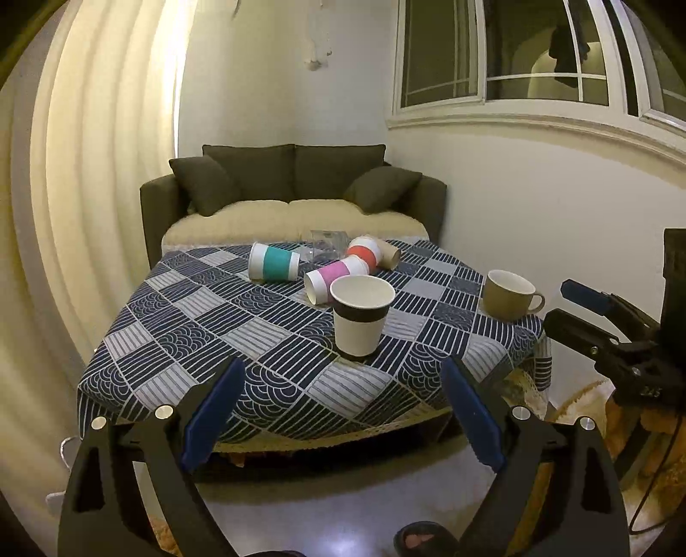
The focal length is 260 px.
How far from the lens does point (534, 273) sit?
2.371ft

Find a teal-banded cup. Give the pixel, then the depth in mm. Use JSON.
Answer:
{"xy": [273, 267], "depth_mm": 476}

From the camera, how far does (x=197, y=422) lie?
7.0 centimetres

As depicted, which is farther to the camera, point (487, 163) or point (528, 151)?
point (487, 163)

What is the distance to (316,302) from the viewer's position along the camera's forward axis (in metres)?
0.427

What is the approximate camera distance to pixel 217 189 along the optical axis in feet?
3.553

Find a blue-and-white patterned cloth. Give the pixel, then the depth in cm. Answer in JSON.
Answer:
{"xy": [215, 326], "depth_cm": 36.6}

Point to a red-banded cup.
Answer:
[365, 253]

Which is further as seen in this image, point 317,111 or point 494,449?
point 317,111

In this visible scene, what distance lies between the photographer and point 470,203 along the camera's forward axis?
3.233ft

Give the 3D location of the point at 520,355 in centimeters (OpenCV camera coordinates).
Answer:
(31.7, 12.3, 38.5)

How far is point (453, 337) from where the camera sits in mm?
376

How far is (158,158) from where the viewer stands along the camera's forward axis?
1.176 metres

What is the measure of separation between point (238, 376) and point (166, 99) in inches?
74.92

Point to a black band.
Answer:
(361, 317)

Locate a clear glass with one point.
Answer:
[327,249]

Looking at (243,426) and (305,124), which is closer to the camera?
(243,426)

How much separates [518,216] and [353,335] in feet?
2.668

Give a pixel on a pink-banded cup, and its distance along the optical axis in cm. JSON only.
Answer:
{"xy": [340, 282], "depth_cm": 31.8}

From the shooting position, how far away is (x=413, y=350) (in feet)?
1.128

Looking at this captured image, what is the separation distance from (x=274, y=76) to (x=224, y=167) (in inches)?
27.28

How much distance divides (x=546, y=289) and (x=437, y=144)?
86.1 cm

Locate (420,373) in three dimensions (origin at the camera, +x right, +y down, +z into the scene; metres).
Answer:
(0.099, 0.113, 0.320)
